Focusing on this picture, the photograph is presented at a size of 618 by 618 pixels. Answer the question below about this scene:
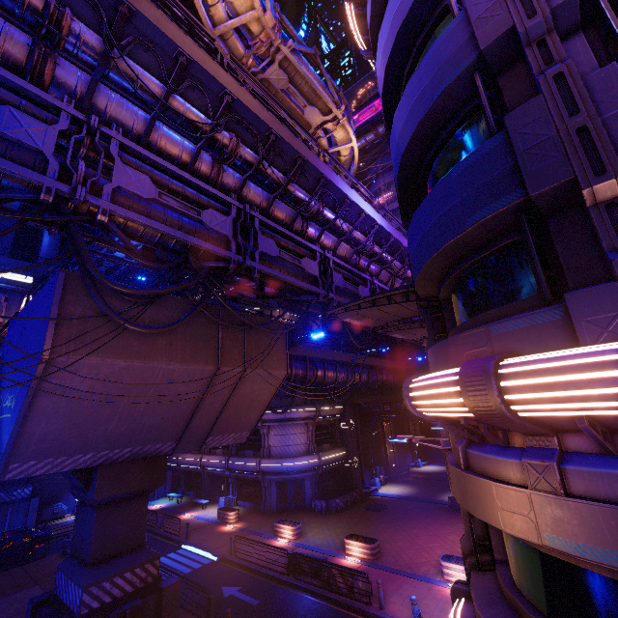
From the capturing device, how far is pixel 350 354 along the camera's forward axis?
81.3ft

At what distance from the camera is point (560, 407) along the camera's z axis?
3.52 metres

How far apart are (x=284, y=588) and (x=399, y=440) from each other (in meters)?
12.4

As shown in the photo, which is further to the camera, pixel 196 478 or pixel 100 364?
pixel 196 478

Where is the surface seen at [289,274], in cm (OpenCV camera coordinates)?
(-87, -151, 1359)

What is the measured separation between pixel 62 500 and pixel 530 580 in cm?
4371

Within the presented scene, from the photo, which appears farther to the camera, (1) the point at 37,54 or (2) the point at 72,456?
(2) the point at 72,456

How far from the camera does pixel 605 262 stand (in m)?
4.14

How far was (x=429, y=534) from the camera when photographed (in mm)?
21766

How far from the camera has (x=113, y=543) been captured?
11.9m

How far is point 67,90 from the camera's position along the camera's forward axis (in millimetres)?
7922

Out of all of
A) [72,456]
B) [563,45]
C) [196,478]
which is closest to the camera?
[563,45]

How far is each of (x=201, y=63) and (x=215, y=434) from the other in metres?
14.7

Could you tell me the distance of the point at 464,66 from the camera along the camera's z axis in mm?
5754

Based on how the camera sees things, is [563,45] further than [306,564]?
No

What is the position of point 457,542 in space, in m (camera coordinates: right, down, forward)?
(9.74, 15.33, 20.31)

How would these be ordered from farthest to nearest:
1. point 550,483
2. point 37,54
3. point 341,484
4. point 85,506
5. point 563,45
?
point 341,484
point 85,506
point 37,54
point 563,45
point 550,483

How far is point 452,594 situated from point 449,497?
23.9m

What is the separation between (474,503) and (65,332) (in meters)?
11.1

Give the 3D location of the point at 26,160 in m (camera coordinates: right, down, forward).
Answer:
(-6.41, -3.37, 7.02)

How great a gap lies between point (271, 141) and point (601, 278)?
34.1 ft

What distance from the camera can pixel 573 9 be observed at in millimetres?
4816

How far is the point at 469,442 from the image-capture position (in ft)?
19.3
